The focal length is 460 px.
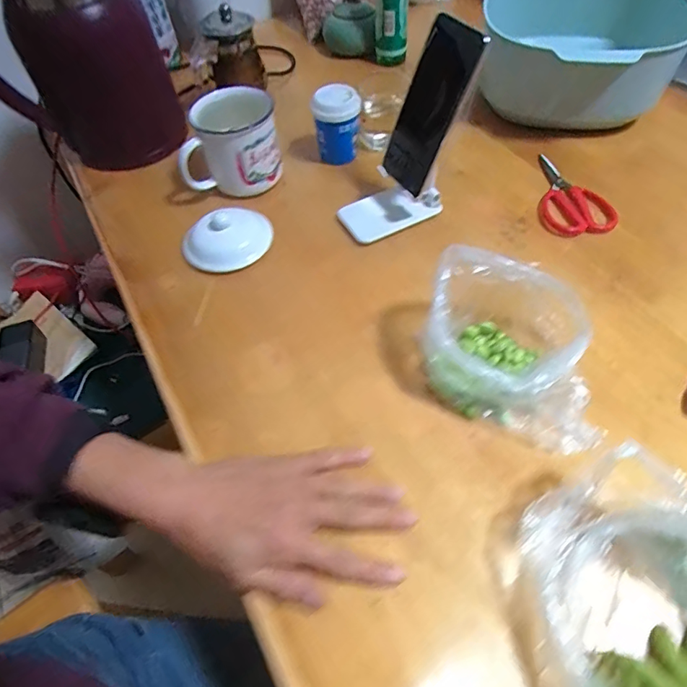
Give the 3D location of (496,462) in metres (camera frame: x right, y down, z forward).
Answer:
(0.121, 0.094, 0.360)

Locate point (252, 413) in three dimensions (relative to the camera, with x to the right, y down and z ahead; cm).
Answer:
(-7.8, 6.0, 39.2)

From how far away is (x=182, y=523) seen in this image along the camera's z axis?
12.23 inches

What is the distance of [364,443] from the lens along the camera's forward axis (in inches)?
14.75

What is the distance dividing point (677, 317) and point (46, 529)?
33.69 inches

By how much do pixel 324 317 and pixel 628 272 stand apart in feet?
1.038

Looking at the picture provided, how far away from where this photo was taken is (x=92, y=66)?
2.090 feet

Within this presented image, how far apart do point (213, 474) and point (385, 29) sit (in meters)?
0.708

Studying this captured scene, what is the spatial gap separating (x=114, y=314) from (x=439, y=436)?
71.6 cm

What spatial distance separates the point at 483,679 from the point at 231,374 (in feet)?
0.965

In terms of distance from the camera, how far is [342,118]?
1.820 ft

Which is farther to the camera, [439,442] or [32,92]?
[32,92]

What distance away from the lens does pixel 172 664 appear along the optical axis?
0.461 meters

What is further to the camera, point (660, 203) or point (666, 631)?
point (660, 203)

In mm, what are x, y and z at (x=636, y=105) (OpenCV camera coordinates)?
(373, -302, 580)

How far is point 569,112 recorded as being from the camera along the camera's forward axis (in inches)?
22.86

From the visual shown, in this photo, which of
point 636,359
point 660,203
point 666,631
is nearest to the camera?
point 666,631

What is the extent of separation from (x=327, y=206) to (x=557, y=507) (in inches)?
15.83

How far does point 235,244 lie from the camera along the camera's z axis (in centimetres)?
49.7

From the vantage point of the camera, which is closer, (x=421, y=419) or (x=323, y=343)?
(x=421, y=419)

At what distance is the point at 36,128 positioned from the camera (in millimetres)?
696

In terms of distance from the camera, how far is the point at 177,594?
3.696ft

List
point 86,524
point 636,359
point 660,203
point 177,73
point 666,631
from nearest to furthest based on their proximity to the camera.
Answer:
point 666,631 < point 86,524 < point 636,359 < point 660,203 < point 177,73
